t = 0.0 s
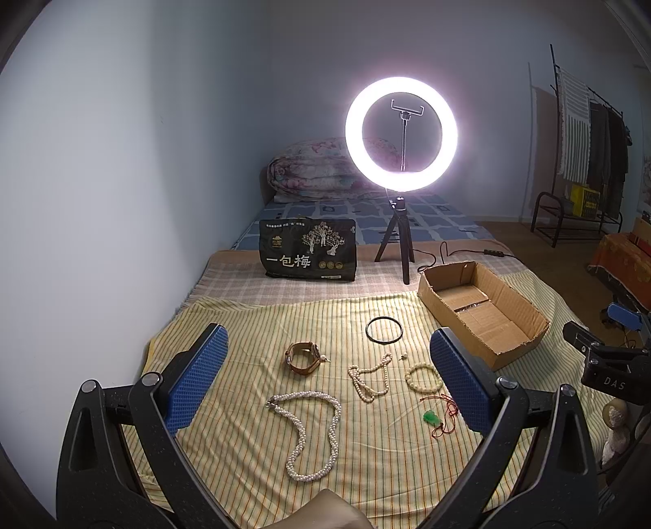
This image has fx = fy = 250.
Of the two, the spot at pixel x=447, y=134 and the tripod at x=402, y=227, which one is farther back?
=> the tripod at x=402, y=227
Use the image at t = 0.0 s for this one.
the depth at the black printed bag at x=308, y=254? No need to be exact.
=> 0.59 m
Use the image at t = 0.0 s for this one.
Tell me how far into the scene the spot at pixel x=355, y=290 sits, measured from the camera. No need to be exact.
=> 0.57 m
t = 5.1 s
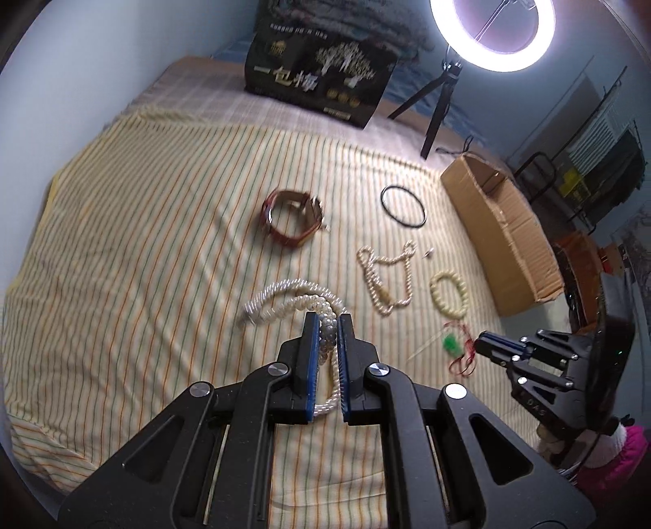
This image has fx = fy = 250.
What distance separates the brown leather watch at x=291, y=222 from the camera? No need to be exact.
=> 0.25 m
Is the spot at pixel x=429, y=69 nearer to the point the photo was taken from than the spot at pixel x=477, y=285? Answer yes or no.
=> no
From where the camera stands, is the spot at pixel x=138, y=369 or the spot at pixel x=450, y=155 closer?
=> the spot at pixel x=138, y=369
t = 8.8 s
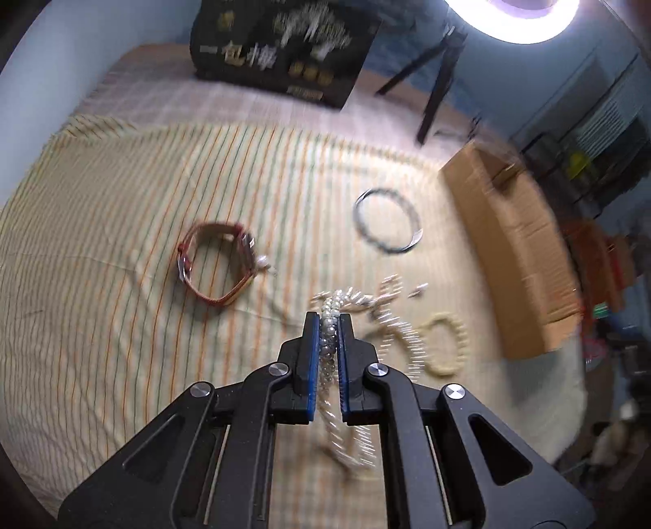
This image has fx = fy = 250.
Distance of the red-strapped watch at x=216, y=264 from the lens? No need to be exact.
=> 0.17 m
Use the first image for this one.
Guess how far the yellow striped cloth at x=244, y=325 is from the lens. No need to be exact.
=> 0.46 m
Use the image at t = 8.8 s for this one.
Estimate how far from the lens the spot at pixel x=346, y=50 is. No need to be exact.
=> 0.23 m
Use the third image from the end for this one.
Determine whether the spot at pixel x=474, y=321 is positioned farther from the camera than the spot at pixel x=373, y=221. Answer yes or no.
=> no
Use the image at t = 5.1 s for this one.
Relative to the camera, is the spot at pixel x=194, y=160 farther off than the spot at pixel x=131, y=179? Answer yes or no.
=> yes
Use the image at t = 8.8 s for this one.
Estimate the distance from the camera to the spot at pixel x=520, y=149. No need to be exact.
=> 1.56 m
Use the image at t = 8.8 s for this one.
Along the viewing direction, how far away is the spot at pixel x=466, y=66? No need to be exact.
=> 1.12 m
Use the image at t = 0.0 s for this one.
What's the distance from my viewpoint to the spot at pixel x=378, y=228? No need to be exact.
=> 0.95 m
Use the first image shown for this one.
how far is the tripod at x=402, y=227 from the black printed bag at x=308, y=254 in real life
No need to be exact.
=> 0.23 m
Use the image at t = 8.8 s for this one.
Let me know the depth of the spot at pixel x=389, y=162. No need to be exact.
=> 0.27 m
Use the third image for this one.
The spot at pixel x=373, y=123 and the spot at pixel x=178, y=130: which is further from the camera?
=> the spot at pixel x=373, y=123
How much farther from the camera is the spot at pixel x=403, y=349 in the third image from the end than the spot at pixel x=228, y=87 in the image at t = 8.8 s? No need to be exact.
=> 0.14 m
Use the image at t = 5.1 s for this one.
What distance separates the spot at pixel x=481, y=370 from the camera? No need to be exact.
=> 0.23 m
